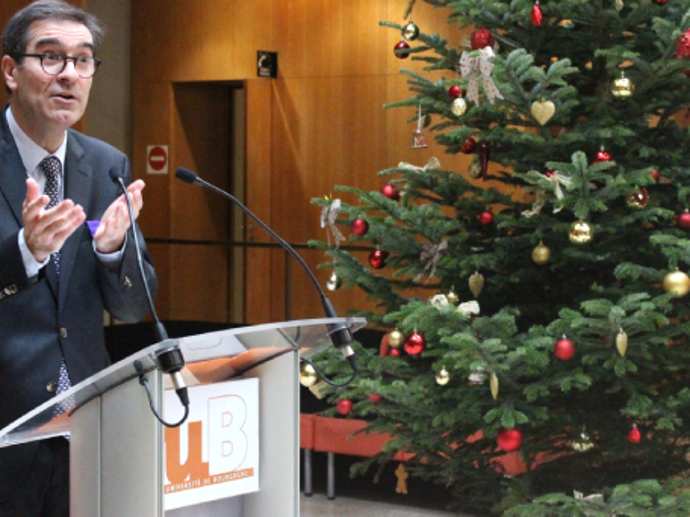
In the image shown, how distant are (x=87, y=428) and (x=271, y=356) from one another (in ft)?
1.25

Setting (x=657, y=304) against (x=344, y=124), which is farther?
(x=344, y=124)

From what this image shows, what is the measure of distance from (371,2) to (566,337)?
10650 mm

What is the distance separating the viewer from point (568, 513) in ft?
20.1

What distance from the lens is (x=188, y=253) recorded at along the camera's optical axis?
1901 centimetres

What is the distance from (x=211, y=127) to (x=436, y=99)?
1276cm

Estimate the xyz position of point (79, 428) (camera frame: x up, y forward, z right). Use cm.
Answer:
(-26, 315, -40)

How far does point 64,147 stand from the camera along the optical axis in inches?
158

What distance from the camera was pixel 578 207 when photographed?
19.7ft

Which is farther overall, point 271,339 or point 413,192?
point 413,192

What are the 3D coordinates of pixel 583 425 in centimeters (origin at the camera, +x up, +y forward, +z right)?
(-52, 650, 74)

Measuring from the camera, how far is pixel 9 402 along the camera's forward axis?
371cm

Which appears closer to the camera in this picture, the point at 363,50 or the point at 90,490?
the point at 90,490

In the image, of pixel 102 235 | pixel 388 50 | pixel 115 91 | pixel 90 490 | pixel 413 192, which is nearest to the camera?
pixel 90 490

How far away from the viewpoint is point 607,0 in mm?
6420

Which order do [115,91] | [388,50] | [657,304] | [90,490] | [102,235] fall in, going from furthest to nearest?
1. [115,91]
2. [388,50]
3. [657,304]
4. [102,235]
5. [90,490]

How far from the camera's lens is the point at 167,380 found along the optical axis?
3006 mm

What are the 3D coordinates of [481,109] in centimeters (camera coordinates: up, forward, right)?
(49, 681, 45)

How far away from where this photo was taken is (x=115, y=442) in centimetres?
303

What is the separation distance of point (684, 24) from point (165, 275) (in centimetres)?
1326

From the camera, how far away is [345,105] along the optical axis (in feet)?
56.1

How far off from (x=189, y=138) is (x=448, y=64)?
12393 mm

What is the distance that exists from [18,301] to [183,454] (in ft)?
2.55
